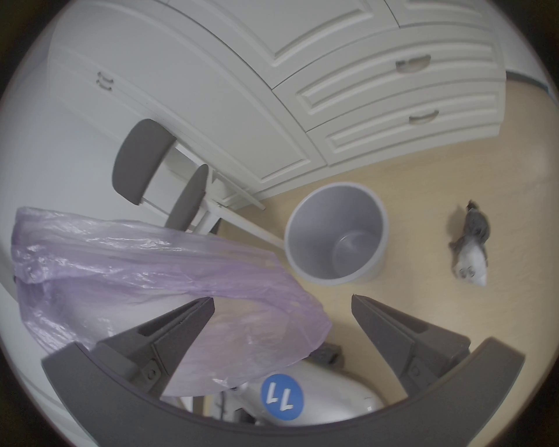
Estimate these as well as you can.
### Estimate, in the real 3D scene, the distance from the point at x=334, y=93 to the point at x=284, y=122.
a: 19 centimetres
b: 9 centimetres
a

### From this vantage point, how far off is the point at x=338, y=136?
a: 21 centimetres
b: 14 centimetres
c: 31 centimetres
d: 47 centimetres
d

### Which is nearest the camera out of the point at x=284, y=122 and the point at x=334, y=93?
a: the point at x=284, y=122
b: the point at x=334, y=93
b

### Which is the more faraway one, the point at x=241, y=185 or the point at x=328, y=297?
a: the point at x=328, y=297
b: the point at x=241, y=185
b

